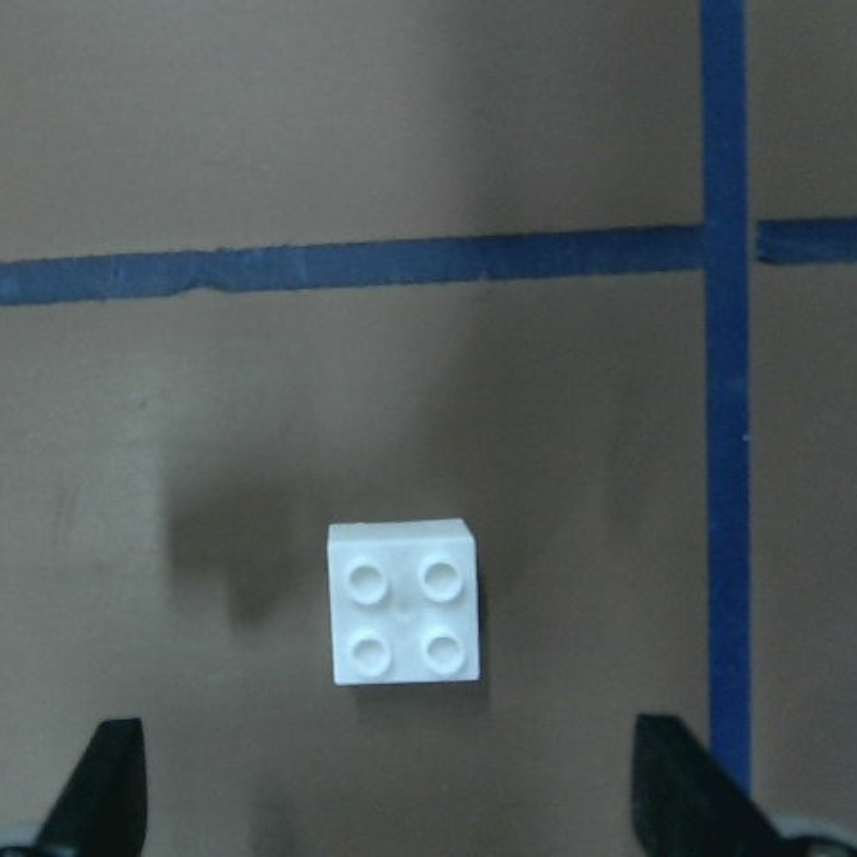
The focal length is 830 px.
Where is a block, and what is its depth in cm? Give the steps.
Location: (402, 579)
Edges: (400, 521), (406, 680)
Span in pixels = √((406 - 400)² + (680 - 521)²) = 159 px
Physical span ≈ 3.5 cm
Depth = focal length × physical span / span in pixels = 830 × 3.5 / 159 = 18.3 cm
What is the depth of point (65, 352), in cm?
19.6
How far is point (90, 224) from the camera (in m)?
0.193
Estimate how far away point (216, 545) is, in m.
0.200
